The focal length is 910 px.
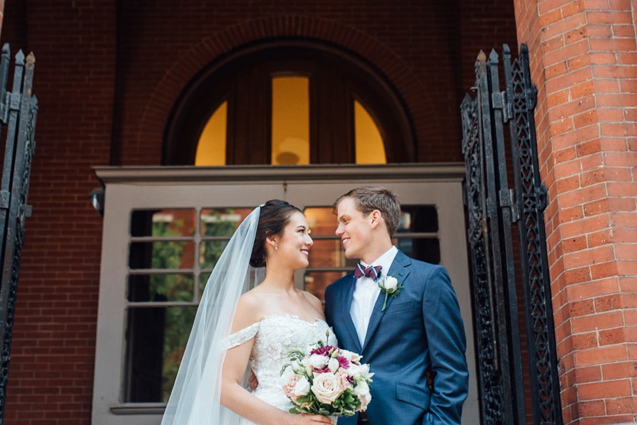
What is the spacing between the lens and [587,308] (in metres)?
4.49

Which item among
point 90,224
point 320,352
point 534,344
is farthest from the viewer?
point 90,224

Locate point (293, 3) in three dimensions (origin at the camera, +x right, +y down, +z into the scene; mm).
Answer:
(-281, -2327, 10089)

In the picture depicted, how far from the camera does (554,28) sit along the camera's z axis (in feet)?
16.3

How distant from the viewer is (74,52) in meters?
9.79

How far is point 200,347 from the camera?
4.53m

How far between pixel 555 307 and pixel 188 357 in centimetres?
191

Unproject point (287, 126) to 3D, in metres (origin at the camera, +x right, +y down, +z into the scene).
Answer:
(-0.34, -0.94, 9.92)

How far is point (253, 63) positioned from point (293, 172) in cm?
282

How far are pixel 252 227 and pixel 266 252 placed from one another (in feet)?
0.48

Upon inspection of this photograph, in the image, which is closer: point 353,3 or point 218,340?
point 218,340

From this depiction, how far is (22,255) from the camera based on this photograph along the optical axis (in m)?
9.41

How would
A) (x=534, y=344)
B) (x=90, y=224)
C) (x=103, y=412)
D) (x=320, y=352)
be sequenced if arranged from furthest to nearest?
(x=90, y=224), (x=103, y=412), (x=534, y=344), (x=320, y=352)

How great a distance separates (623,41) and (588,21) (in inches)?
8.3

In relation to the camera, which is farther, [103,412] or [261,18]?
[261,18]

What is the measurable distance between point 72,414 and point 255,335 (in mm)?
5249

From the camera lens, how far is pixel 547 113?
4.89m

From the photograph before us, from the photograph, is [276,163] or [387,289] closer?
[387,289]

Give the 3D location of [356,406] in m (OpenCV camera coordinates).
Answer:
(0.15, 0.77, 3.65)

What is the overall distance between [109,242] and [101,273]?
260 millimetres

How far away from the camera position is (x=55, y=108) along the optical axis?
961cm

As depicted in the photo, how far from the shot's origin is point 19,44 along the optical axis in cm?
1007

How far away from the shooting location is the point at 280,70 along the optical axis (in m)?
10.1
